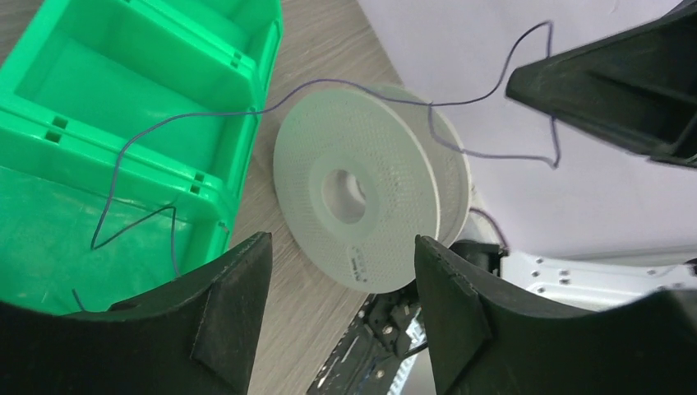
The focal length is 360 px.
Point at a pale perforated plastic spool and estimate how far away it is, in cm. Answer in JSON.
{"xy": [342, 133], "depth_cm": 31.3}
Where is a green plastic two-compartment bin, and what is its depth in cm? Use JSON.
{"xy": [117, 65], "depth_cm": 31.7}
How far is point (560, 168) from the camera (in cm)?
62.5
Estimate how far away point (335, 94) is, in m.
0.305
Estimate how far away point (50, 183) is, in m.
0.268
